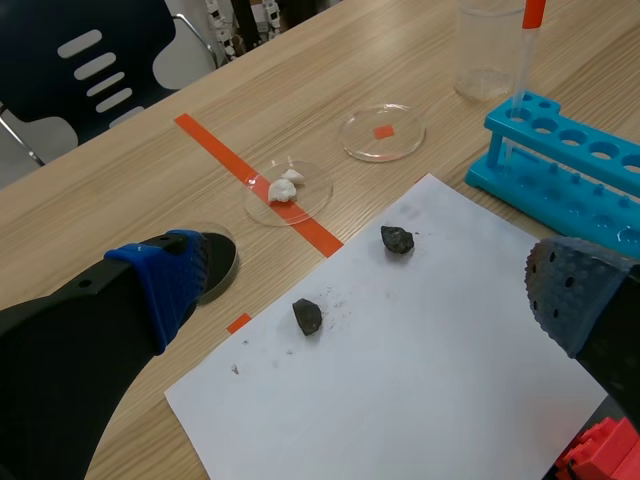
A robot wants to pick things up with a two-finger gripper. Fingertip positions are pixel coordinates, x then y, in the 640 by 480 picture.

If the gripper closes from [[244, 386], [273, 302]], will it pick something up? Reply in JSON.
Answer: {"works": false, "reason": "misses"}

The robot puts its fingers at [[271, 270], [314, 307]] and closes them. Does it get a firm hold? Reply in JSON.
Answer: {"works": false, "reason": "finger_hits_object"}

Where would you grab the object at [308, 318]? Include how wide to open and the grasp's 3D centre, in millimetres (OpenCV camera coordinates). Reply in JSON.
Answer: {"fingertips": [[286, 328], [333, 307]], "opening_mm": 40, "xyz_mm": [-11, 54, 302]}

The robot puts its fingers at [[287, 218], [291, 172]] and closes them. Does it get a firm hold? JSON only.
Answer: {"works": false, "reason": "blocked"}

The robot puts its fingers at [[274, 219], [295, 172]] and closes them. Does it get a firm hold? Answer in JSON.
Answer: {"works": false, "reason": "blocked"}

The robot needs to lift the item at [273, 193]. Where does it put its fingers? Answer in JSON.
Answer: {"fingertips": [[253, 203], [311, 186]]}

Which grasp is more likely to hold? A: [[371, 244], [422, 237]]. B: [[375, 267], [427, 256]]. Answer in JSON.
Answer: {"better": "A", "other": "slips"}

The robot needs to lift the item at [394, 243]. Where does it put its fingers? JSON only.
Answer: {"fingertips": [[354, 235], [439, 255]]}

